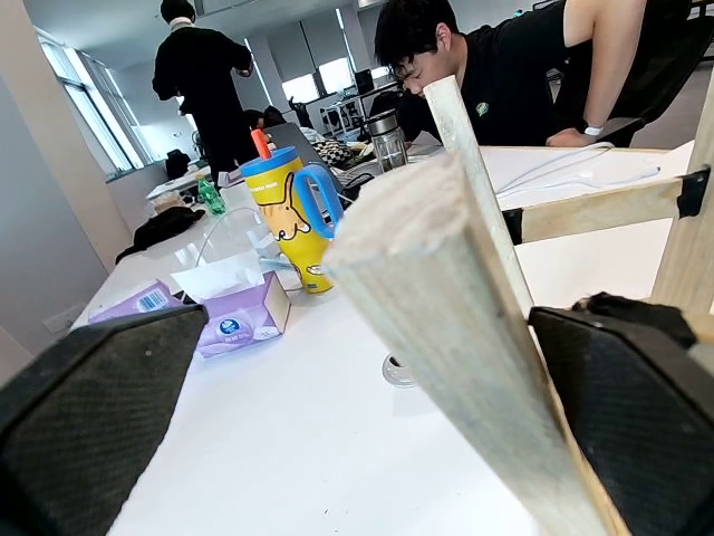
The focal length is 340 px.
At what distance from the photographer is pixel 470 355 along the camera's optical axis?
79mm

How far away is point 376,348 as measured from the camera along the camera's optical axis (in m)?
0.38

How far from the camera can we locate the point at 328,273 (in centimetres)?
8.2

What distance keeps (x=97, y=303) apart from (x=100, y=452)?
40.63 inches

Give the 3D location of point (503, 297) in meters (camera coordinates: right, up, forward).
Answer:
(0.032, -0.001, 0.077)

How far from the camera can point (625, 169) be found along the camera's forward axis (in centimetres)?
53.8

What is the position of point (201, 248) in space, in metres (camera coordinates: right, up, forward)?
(-0.475, 0.130, 0.985)

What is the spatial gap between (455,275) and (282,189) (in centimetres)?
41.6

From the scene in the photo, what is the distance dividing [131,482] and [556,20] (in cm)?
105.4

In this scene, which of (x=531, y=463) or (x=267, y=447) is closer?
(x=531, y=463)

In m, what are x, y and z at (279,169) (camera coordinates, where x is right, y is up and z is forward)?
(-0.109, 0.160, 0.436)

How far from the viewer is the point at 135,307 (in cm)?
44.8

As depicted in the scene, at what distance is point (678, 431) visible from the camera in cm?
4.7

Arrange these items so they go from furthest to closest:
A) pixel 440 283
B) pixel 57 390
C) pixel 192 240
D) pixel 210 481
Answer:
1. pixel 192 240
2. pixel 210 481
3. pixel 440 283
4. pixel 57 390

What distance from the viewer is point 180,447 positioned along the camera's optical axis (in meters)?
0.35

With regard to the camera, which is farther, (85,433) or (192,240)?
(192,240)

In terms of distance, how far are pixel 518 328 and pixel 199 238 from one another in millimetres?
1185

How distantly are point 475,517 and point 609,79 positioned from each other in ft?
3.14

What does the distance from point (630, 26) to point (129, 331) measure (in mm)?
1033

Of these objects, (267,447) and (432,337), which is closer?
(432,337)

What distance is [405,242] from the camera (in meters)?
0.07

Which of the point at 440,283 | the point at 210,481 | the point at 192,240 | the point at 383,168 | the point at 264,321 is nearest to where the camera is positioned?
the point at 440,283

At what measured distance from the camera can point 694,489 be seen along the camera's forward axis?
0.05m
